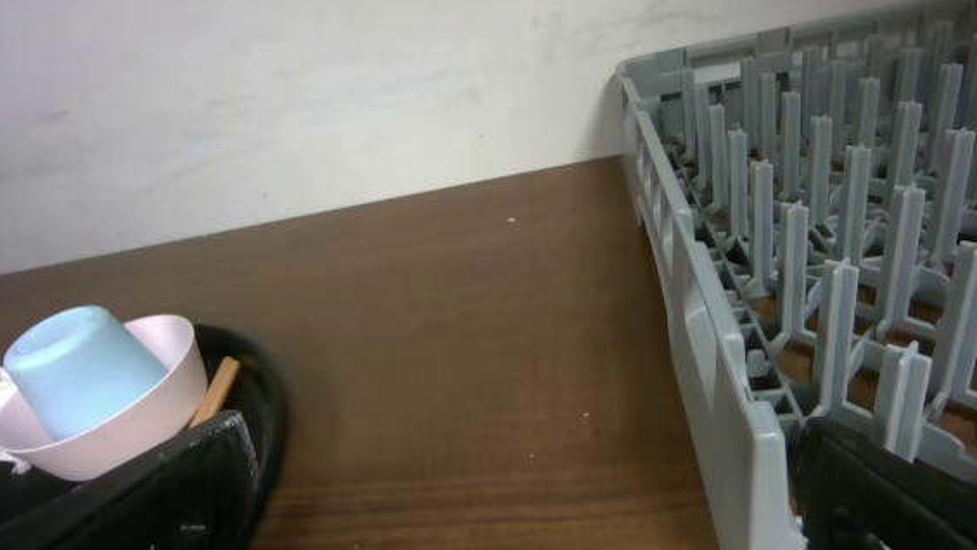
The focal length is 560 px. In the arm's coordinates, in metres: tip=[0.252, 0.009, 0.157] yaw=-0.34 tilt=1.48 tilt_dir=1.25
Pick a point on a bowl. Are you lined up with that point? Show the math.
Bowl: at (83, 455)
Where the gripper would land if lowered straight down: below the image
Offset right in the image ≈ -0.280 m
Offset up in the image ≈ 0.147 m
Image right, in the arm's axes = (cos(yaw), sin(yaw)) = (cos(-0.34), sin(-0.34)) = (0.943, -0.333)
Image up, in the arm's axes = (-sin(yaw), cos(yaw)) = (0.333, 0.943)
Move = offset right × image right + offset up × image up = -0.280 × (0.943, -0.333) + 0.147 × (0.333, 0.943) = (-0.215, 0.232) m
New position = tip + move = (0.252, 0.009) + (-0.215, 0.232) = (0.037, 0.241) m
Distance to move = √((-0.215)² + 0.232²) = 0.316 m
Lined up (within 0.02 m)? 0.316 ≥ 0.02, so no
